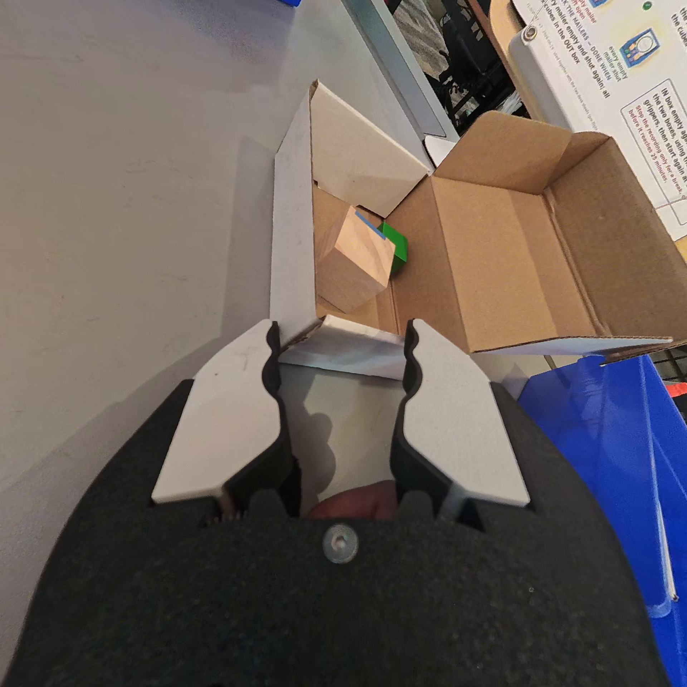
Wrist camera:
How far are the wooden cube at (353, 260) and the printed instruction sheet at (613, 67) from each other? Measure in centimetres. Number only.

34.6

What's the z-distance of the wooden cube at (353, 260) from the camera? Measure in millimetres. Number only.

155

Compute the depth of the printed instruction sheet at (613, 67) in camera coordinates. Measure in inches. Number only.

10.6

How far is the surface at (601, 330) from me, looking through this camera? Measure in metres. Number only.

0.192

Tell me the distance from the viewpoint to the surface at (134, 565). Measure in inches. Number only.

2.0

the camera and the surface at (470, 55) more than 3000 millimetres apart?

No

